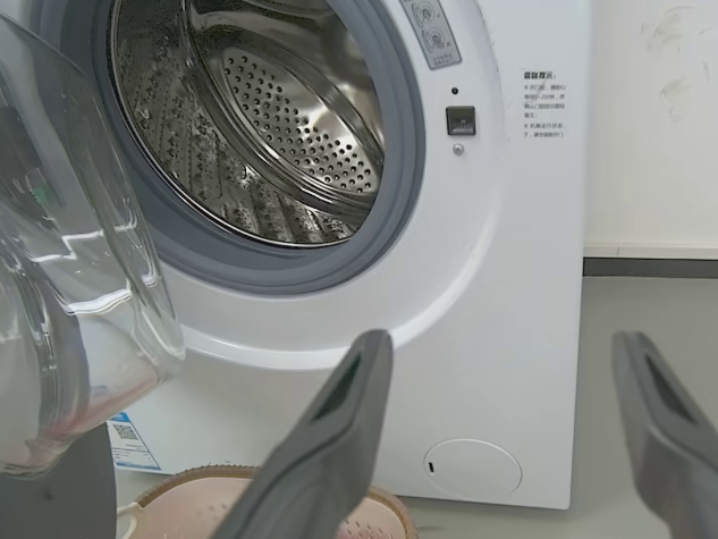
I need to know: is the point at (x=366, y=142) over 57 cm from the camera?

Yes.

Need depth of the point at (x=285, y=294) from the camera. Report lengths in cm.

59.1 cm.

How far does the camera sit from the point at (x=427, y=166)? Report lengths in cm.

47.1 cm.

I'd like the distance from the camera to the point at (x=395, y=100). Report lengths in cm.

44.8 cm.

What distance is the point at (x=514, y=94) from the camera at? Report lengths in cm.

39.8 cm.

